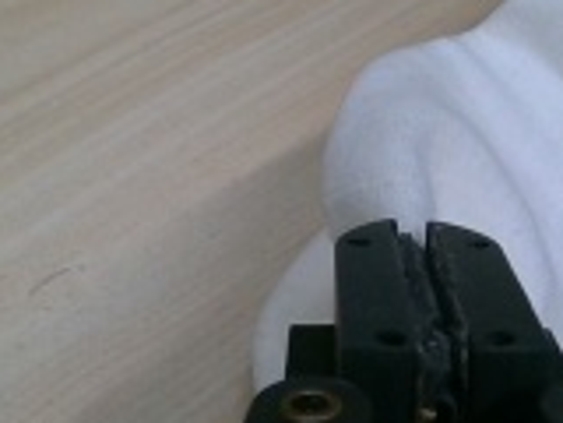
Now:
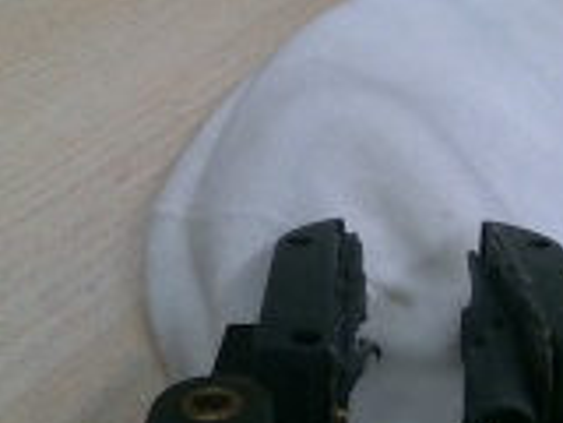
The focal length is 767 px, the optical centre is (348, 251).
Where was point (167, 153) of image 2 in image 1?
[255, 291]
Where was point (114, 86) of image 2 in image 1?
[218, 238]
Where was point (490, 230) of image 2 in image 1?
on the gripper
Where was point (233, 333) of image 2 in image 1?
on the gripper
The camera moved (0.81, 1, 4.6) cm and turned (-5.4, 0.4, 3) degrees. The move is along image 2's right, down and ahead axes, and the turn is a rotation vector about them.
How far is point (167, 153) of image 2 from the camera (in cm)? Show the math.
In image 1: (255, 291)
Lens distortion: small
Without the rotation = (255, 291) rotated by (5.4, -0.4, -3) degrees = (250, 224)
Parallax in x = 250 - 167 = 83 px
Pixels from centre = 250 - 348 = -98 px
Depth = (focal length × move right - pixels from centre × move ahead) / parallax = (767 × 0.81 - (-98) × 4.6) / 83 = (621.27 - (-450.8)) / 83 = 1072.07 / 83 = 12.9 cm
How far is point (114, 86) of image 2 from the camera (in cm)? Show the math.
In image 1: (218, 238)
Lens distortion: small
Without the rotation = (218, 238) rotated by (5.4, -0.4, -3) degrees = (209, 172)
Parallax in x = 209 - 114 = 95 px
Pixels from centre = 209 - 348 = -139 px
Depth = (focal length × move right - pixels from centre × move ahead) / parallax = (767 × 0.81 - (-139) × 4.6) / 95 = (621.27 - (-639.4)) / 95 = 1260.67 / 95 = 13.3 cm
